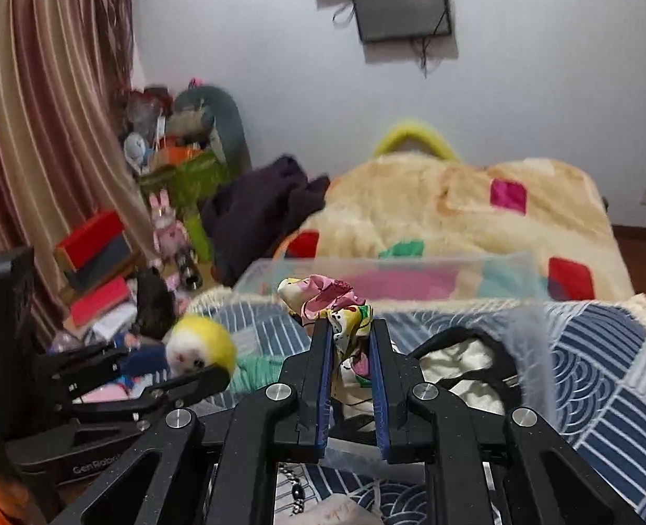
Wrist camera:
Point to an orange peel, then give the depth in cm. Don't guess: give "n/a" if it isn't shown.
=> n/a
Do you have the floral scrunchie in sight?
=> Yes.
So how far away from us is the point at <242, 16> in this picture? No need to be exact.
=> Approx. 128 centimetres.
